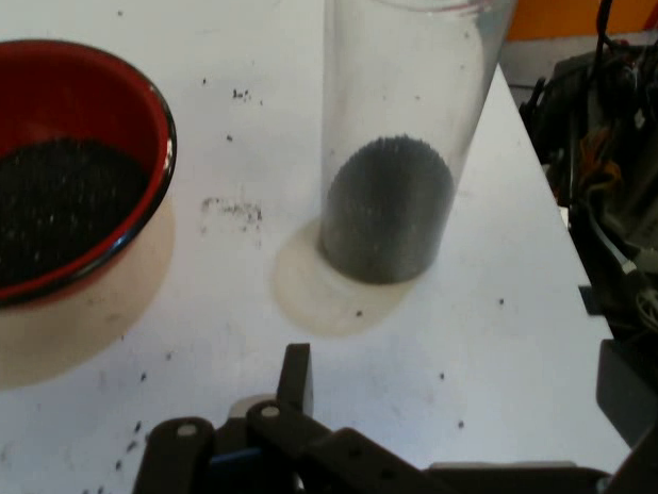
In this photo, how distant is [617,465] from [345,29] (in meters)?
0.22

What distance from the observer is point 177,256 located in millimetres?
341

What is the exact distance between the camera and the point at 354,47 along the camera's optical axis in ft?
0.71

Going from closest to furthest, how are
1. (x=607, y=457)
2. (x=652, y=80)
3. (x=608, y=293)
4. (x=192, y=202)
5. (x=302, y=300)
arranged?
1. (x=607, y=457)
2. (x=302, y=300)
3. (x=192, y=202)
4. (x=652, y=80)
5. (x=608, y=293)

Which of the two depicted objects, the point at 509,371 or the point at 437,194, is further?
the point at 509,371

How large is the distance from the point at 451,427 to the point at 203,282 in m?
0.14

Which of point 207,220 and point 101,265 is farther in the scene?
point 207,220

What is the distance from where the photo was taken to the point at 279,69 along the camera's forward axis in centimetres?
41.7

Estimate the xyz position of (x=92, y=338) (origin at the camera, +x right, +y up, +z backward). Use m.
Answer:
(-0.115, -0.044, -0.315)

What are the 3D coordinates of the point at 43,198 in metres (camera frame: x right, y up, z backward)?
(-0.141, 0.024, -0.321)

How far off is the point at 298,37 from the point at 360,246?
0.19m

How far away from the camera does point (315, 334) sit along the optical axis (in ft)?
1.04

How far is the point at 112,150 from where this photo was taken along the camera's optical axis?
1.162 feet

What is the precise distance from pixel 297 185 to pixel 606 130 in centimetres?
47.6

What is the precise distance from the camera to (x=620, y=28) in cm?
138.2

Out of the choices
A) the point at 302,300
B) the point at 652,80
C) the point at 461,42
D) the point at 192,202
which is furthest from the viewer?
the point at 652,80

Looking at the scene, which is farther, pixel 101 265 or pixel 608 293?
pixel 608 293

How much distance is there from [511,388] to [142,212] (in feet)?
0.61

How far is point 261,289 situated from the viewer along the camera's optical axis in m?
0.33

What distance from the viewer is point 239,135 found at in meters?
0.39

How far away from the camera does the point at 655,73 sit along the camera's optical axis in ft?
2.15

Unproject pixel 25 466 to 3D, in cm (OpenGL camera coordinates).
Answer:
(-13.2, -9.6, -28.1)

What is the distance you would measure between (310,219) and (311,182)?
0.03 metres
